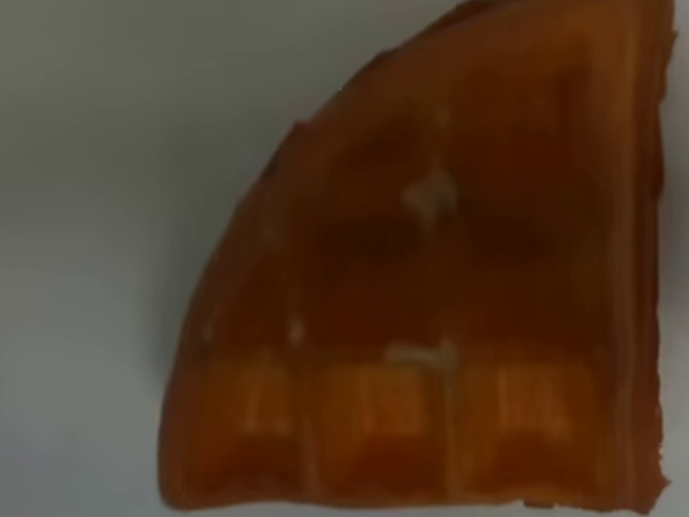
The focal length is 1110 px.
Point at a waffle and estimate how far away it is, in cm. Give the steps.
Pixel: (420, 324)
Opposite edges: (414, 504), (416, 36)
Apparent size = √((416 - 414)² + (504 - 36)²) = 468 px
True size ≈ 7.2 cm
Distance from the camera = focal length × true size / apparent size = 1110 × 7.2 / 468 = 17.1 cm
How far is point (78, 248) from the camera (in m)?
0.21
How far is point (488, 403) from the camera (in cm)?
17.2
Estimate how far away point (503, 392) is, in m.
0.17
